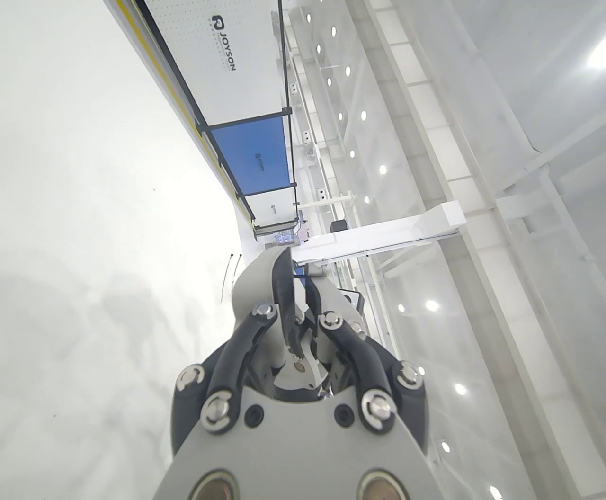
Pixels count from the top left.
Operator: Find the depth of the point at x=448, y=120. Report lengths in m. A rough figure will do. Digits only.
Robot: 2.92
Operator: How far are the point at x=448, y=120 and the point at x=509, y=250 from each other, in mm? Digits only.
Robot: 1904
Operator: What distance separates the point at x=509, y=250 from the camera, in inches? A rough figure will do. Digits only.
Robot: 97
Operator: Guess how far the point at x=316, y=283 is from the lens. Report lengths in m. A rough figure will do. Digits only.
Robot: 0.11
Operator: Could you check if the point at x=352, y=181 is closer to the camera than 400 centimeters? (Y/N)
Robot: N
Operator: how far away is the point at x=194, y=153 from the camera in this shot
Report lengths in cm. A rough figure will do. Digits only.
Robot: 44
